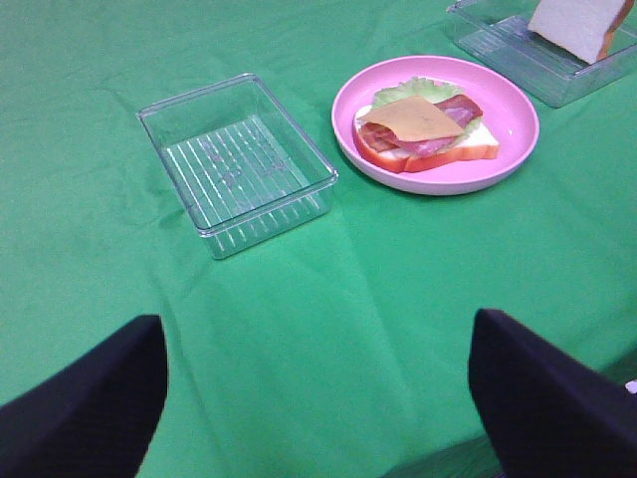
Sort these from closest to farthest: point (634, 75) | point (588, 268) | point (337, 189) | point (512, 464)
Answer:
point (512, 464), point (588, 268), point (337, 189), point (634, 75)

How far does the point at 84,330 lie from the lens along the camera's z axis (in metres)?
0.398

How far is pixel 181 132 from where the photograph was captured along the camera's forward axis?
0.541 m

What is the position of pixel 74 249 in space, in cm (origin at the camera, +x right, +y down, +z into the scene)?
(-22.1, 2.9, 45.2)

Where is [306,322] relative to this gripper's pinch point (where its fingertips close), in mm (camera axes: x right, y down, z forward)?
(-8, 53, 275)

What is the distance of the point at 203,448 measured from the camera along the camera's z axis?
337mm

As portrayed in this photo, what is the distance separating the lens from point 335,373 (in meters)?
0.367

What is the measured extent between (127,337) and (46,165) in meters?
0.500

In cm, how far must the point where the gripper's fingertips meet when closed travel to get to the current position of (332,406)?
25.3

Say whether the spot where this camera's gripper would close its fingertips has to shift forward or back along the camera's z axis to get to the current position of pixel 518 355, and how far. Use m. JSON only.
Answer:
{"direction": "back", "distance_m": 0.024}

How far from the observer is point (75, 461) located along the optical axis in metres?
0.078

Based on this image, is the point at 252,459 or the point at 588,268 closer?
the point at 252,459

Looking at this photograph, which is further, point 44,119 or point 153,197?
point 44,119

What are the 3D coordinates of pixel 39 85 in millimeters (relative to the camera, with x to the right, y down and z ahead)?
(-350, -167, 626)

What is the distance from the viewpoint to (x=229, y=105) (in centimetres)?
54.7

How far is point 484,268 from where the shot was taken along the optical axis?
1.389 ft

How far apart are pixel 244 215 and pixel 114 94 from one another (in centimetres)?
31.2

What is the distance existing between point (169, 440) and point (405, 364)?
0.576 ft

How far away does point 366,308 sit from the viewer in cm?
40.2

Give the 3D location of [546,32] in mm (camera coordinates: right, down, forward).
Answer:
(295, -237, 635)

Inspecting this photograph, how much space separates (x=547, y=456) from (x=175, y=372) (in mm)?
329

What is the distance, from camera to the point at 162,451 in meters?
0.336

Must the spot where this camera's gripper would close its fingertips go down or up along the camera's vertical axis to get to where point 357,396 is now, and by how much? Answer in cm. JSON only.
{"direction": "down", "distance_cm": 9.8}

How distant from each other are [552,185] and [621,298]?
0.127 metres

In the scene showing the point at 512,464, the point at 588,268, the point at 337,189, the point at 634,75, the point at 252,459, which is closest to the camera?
the point at 512,464

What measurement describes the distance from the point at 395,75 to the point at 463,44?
0.132 metres

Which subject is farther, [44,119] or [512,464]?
[44,119]
